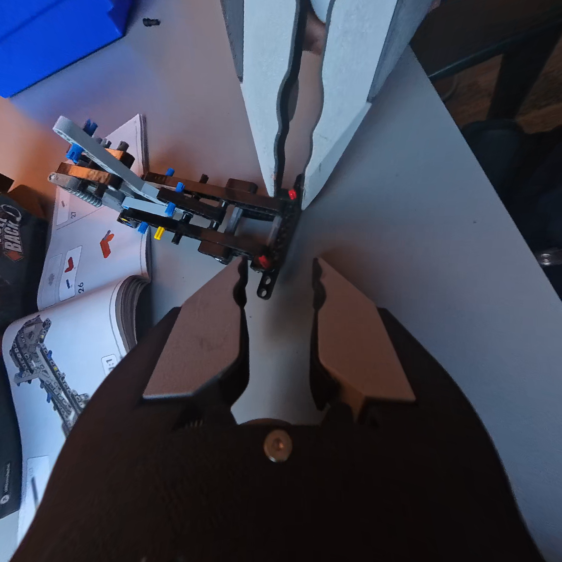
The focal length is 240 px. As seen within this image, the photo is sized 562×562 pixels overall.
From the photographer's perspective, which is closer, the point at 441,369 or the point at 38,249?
the point at 441,369

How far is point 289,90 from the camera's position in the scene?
0.128 m

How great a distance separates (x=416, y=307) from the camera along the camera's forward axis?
0.430ft

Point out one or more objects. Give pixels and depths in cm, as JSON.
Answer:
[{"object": "black cross beam", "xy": [284, 231], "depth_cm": 15.1}, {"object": "lego model", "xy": [212, 212], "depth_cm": 15.7}, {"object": "open instruction booklet", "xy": [91, 273], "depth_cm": 21.3}, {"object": "blue box", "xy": [61, 39], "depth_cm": 32.0}]

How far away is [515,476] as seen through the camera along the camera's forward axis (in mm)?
102

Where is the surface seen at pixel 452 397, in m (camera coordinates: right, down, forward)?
(0.046, 0.031, 0.063)

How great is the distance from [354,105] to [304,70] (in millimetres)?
131

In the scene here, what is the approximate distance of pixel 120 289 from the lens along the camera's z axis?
0.168 meters

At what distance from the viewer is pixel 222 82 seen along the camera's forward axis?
233mm

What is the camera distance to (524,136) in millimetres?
265

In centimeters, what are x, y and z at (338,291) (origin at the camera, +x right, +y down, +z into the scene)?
(2.5, 0.4, 10.1)

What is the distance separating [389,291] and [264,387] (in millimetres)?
95

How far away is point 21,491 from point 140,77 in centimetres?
41.8

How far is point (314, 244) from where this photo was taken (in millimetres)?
160

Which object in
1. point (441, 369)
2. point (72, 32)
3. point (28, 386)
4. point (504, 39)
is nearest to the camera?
point (441, 369)

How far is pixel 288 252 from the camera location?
6.46 inches

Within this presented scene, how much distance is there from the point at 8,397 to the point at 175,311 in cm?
21.8

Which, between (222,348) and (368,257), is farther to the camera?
(368,257)
